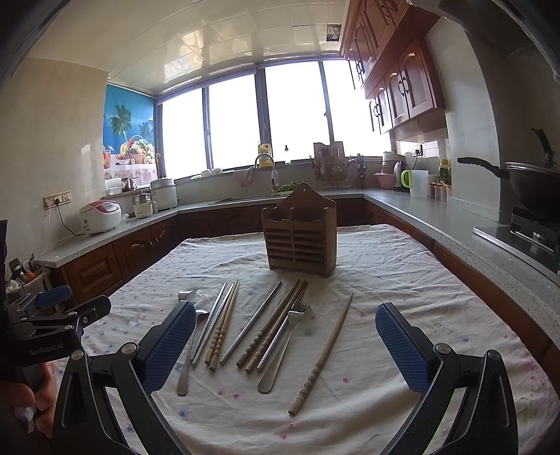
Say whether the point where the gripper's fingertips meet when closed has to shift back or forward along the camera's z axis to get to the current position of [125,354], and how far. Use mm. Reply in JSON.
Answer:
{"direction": "back", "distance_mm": 74}

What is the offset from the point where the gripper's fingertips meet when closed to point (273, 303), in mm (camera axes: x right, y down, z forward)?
(-20, 70, 226)

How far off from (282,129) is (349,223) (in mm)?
1239

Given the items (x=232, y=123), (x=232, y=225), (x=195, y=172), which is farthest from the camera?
(x=195, y=172)

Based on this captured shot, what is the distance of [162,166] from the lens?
221.7 cm

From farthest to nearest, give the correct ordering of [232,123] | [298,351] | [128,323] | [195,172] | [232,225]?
[195,172] > [232,123] > [232,225] > [128,323] > [298,351]

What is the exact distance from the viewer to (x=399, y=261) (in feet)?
1.45

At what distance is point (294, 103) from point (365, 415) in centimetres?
234.8

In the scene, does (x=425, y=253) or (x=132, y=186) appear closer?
(x=425, y=253)

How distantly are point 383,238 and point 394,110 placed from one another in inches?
43.78

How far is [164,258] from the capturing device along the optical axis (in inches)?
24.70

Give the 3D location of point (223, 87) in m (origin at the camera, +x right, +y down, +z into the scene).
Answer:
(-0.683, -1.724, 1.915)

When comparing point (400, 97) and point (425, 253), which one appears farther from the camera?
point (400, 97)

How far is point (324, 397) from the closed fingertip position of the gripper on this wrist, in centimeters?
13.3

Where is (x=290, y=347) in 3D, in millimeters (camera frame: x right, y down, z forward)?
(8, 136, 251)

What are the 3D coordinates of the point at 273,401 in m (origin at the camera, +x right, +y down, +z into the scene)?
(-0.011, 0.162, 0.173)

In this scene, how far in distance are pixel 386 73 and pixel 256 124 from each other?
1405mm

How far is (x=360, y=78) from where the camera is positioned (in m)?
1.31

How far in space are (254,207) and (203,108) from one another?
1.53m

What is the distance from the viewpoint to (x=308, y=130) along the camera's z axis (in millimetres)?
1954

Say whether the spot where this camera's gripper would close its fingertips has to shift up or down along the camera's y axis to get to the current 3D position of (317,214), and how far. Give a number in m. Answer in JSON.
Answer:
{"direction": "up", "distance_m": 0.093}

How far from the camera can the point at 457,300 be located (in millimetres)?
261

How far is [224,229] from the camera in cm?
157.6

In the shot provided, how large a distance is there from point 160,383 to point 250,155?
2.28 m

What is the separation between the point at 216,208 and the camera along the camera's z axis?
1532 mm

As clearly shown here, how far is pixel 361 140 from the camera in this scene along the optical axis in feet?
6.22

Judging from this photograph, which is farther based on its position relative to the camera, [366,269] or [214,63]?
[214,63]
